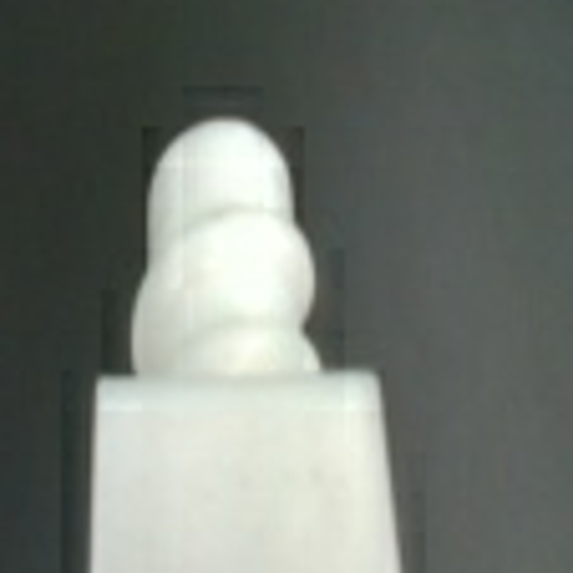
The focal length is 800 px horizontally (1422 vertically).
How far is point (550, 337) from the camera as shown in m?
0.203

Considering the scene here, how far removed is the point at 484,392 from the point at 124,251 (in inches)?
3.42

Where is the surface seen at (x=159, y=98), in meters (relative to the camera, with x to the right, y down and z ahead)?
(-0.031, -0.026, 0.191)

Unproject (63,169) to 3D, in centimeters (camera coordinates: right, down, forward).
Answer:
(-5.2, -1.5, 18.2)

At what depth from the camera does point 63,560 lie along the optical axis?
0.167m

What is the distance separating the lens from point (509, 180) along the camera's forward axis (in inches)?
8.21

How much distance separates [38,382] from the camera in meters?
0.172

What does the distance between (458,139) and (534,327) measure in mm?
31

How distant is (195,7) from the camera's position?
19.8cm

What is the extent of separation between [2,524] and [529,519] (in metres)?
0.119

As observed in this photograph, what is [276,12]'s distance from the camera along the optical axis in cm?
20.3

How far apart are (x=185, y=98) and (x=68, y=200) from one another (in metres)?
0.032

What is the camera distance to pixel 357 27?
0.207 m

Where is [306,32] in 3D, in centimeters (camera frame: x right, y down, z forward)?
(0.5, -3.6, 20.4)

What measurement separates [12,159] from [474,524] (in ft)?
0.381

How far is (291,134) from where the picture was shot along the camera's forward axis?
7.77 inches

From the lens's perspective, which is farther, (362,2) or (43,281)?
(362,2)

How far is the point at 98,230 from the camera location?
7.15 inches

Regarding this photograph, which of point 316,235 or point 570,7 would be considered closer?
point 316,235

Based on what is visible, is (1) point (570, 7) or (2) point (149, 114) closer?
(2) point (149, 114)

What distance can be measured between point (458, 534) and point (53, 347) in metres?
0.095
